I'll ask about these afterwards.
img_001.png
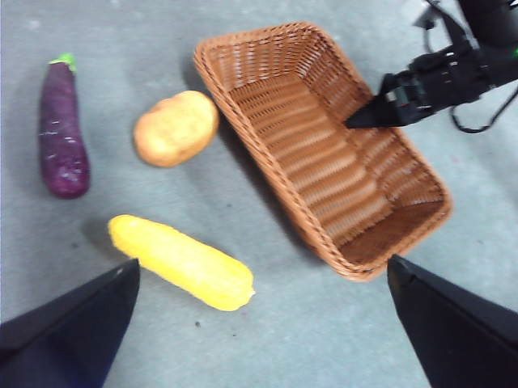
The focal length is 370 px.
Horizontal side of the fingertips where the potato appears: left
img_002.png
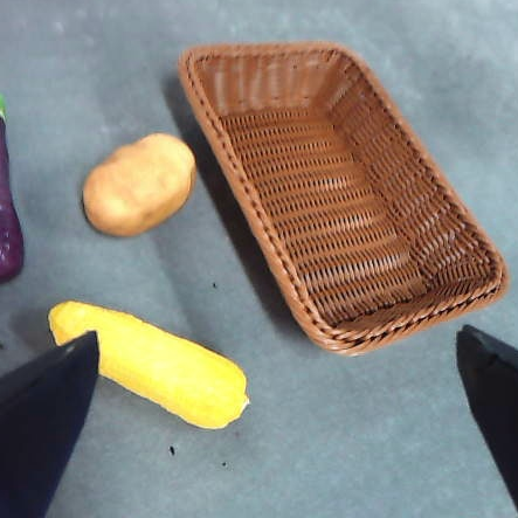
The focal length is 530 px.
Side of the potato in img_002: left.
